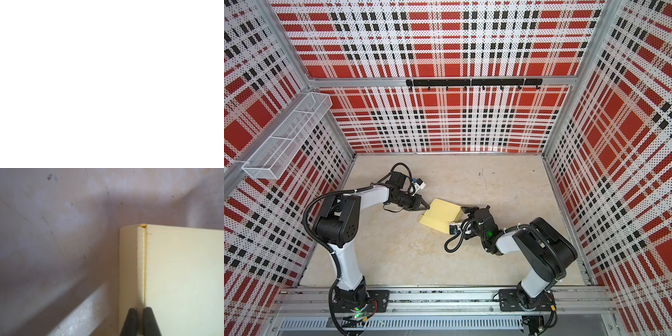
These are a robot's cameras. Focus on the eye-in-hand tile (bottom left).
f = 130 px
Compute the depth of the box at (190, 277) in camera coordinates. In metres, please. -> 0.111
Compute the depth of pixel (122, 309) in camera coordinates. In metres, please. -> 0.125
Compute the depth of pixel (120, 190) in camera coordinates. In metres, please. -> 0.124
